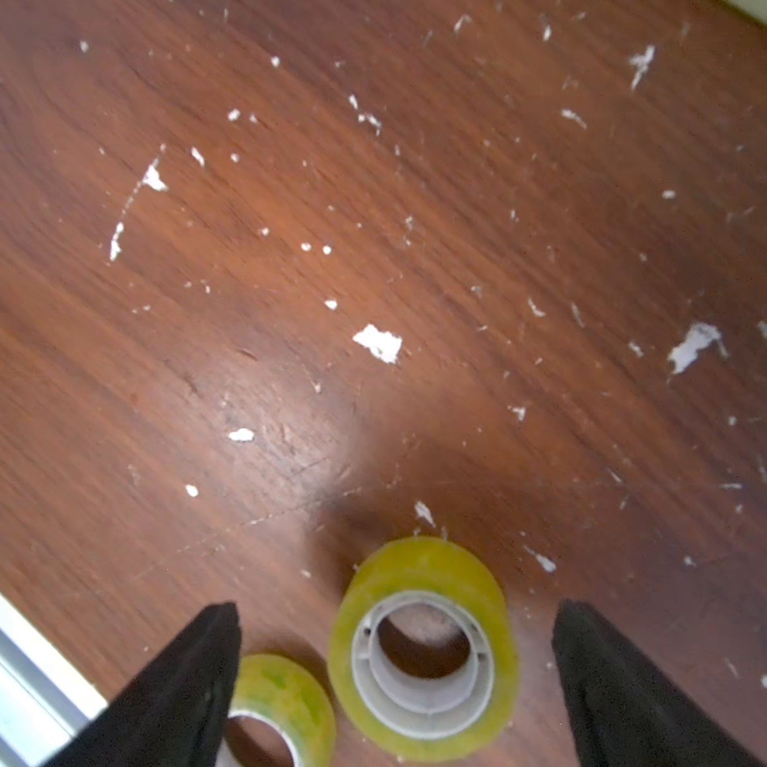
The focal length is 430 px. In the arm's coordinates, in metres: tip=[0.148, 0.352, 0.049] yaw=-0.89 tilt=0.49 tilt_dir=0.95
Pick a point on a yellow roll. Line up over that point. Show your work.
Yellow roll: at (430, 720)
Spot straight below the gripper: (386, 595)
Error right in the image: about 0.011 m
Error up in the image: about -0.032 m
Image right, in the arm's axes = (cos(yaw), sin(yaw)) = (cos(-0.89), sin(-0.89)) = (0.629, -0.777)
Image up, in the arm's axes = (-sin(yaw), cos(yaw)) = (0.777, 0.629)
Move = error right * image right + error up * image up = 0.011 * (0.629, -0.777) + (-0.032) * (0.777, 0.629) = (-0.018, -0.029) m
New position = tip + move = (0.148, 0.352) + (-0.018, -0.029) = (0.130, 0.323) m
Length of the move = sqrt((-0.018)^2 + (-0.029)^2) = 0.034 m
Lined up before the move (within 0.02 m)? 0.034 >= 0.02, so no
